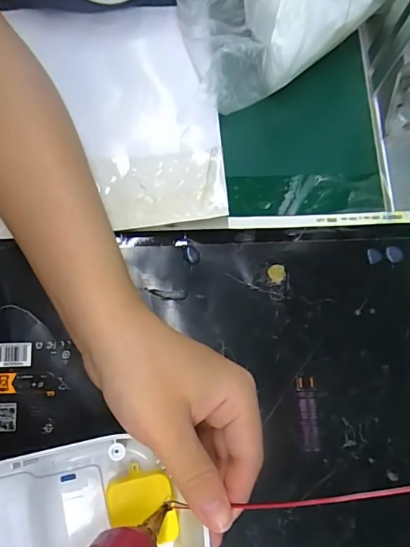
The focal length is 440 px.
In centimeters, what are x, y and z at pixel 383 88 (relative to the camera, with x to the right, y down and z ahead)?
(12.7, -13.1, 35.0)

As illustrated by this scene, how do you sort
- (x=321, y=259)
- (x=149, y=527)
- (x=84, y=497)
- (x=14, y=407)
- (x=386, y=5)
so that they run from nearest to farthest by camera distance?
1. (x=149, y=527)
2. (x=84, y=497)
3. (x=14, y=407)
4. (x=321, y=259)
5. (x=386, y=5)

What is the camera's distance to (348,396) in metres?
0.292

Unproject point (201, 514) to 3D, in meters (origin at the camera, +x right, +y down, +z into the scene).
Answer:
(-0.003, 0.119, 0.203)

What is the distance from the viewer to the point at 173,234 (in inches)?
12.43

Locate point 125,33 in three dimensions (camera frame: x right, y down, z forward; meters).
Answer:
(-0.066, -0.187, 0.364)

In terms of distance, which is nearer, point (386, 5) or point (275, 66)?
point (275, 66)

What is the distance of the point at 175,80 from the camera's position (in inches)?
13.79

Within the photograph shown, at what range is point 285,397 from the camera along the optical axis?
11.41 inches

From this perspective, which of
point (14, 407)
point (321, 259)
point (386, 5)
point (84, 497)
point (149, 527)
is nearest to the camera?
point (149, 527)

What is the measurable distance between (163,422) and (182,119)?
23.2cm

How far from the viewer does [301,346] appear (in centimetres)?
30.0

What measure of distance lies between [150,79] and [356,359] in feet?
0.850

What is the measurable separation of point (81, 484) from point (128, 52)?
318mm

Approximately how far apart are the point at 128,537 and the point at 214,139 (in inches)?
10.52

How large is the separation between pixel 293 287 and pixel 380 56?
7.39 inches

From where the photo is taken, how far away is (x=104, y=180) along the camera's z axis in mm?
323

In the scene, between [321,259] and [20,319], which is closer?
[20,319]

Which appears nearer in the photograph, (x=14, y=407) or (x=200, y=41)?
(x=14, y=407)

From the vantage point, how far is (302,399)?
29.0 centimetres

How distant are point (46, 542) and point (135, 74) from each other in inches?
13.09

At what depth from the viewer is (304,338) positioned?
301 mm

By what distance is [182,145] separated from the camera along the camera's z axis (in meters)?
0.340
